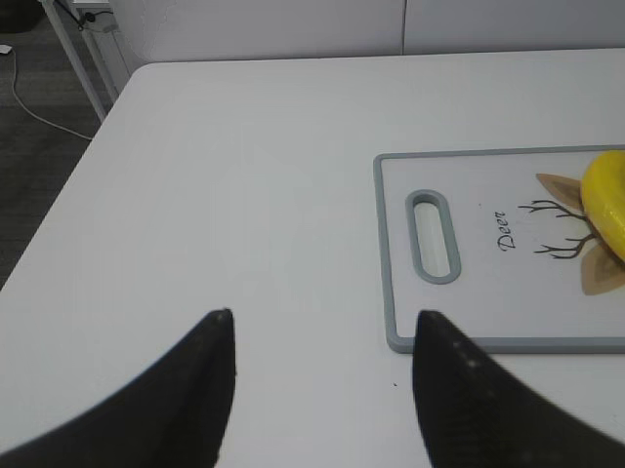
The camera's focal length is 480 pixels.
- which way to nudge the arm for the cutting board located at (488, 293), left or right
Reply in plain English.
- Right, that's it.
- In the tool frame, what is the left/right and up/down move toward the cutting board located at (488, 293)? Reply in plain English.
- Go 140 mm right and 126 mm down.
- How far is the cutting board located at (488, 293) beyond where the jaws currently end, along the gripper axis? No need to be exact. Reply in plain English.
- 251 mm or so.
